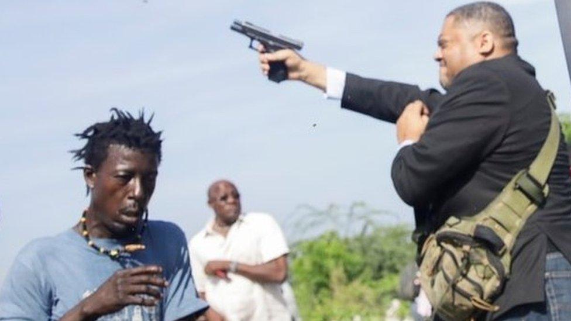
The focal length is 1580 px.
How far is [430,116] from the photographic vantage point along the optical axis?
5848mm

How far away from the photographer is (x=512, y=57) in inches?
232

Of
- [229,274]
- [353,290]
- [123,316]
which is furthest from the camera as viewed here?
[353,290]

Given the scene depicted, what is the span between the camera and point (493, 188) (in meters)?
5.67

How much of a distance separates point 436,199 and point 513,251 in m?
0.35

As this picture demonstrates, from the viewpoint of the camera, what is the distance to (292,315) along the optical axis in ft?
37.1

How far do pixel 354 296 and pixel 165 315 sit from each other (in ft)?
29.8

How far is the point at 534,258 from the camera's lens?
559 cm

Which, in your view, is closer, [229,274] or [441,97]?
[441,97]

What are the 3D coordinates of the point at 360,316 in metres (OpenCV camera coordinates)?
(0.67, 1.39, 14.09)

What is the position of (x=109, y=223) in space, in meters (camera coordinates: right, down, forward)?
(-0.62, 0.22, 5.59)

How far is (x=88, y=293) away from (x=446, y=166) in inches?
52.7

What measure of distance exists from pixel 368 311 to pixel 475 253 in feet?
28.9

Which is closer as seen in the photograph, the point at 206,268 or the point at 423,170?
the point at 423,170

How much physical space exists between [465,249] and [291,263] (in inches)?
374

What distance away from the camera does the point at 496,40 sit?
19.4 feet

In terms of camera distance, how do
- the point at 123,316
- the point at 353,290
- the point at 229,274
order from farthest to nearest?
the point at 353,290 > the point at 229,274 > the point at 123,316

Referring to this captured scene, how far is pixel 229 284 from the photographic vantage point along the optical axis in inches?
429

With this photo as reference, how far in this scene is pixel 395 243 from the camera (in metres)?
15.1

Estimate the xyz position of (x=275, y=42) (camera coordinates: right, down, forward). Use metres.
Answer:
(-0.04, -0.50, 6.66)

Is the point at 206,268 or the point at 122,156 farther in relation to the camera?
the point at 206,268

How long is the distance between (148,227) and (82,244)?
28cm

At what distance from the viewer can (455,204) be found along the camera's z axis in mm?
5707
